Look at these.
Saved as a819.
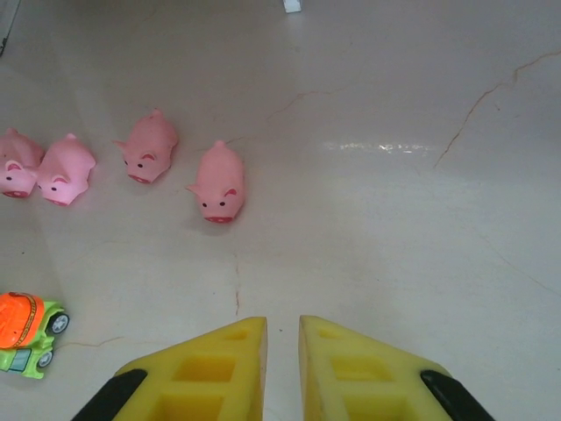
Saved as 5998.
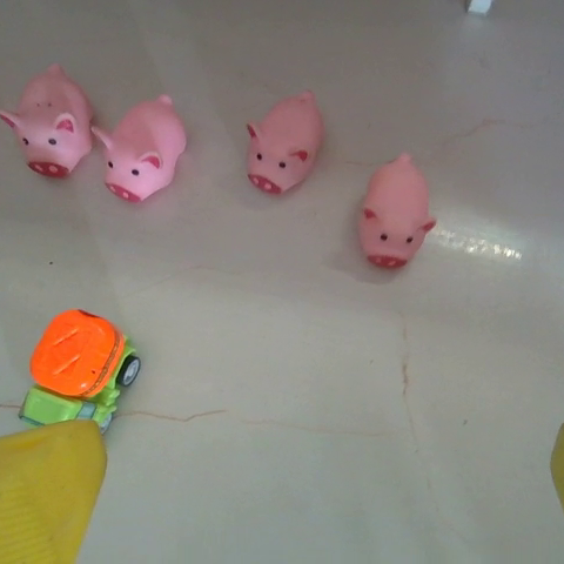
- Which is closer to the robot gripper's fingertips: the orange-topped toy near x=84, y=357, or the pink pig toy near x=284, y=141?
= orange-topped toy
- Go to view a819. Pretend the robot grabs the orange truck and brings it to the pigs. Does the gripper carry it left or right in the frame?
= right
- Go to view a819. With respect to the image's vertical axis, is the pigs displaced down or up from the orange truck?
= up
